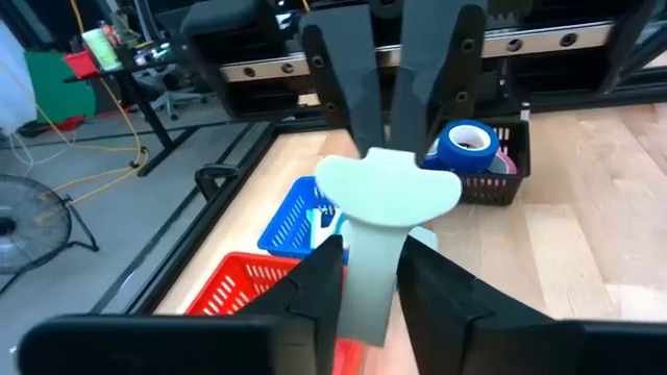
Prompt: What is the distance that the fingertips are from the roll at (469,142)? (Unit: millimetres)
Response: about 305 millimetres

